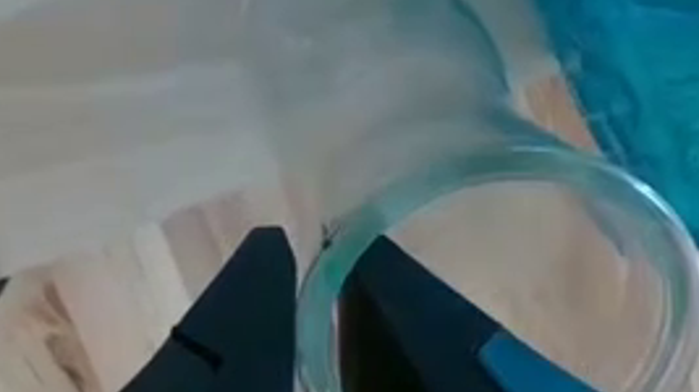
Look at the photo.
the surface at (244, 1) depth (centimetres): 22.4
the surface at (276, 103) depth (centimetres): 23.6
the surface at (40, 377) depth (centimetres): 31.2
